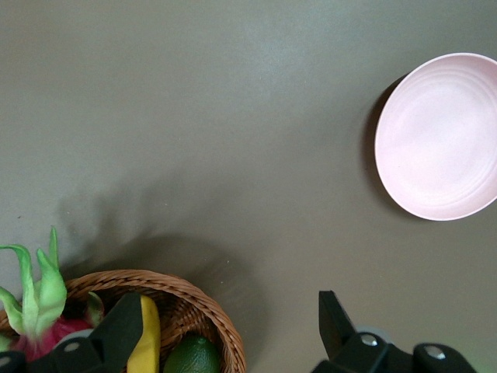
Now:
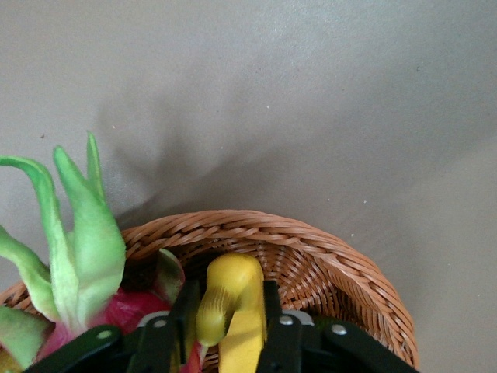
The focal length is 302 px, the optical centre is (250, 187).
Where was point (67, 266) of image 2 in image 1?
[33, 302]
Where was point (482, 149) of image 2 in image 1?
[297, 231]
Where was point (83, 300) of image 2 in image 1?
[40, 321]
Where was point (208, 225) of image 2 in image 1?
[118, 278]
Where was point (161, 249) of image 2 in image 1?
[89, 292]
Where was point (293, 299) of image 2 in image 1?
[182, 325]
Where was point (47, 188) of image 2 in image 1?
[26, 259]
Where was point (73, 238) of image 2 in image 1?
[39, 286]
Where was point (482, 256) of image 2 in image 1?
[305, 296]
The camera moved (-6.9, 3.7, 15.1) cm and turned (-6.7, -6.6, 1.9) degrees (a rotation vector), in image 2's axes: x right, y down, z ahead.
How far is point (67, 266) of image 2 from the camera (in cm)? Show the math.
In image 1: (33, 302)
Lens distortion: small
Corrected for the turn = (33, 302) rotated by (6.7, 6.6, -1.9) degrees = (91, 263)
Shift in x = 91 - 67 = 24 px
Pixels from centre = 91 - 250 = -159 px
Depth = (focal length · move right - pixels from centre · move ahead) / shift = (302 · (-6.9) - (-159) · 15.1) / 24 = (-2083.8 - (-2400.9)) / 24 = 317.1 / 24 = 13.2 cm
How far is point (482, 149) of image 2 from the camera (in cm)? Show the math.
In image 1: (297, 231)
Lens distortion: small
Corrected for the turn = (297, 231) rotated by (6.7, 6.6, -1.9) degrees = (334, 194)
Shift in x = 334 - 482 = -148 px
Pixels from centre = 334 - 250 = 84 px
Depth = (focal length · move right - pixels from centre · move ahead) / shift = (302 · (-6.9) - 84 · 15.1) / (-148) = (-2083.8 - 1268.4) / (-148) = -3352.2 / (-148) = 22.6 cm
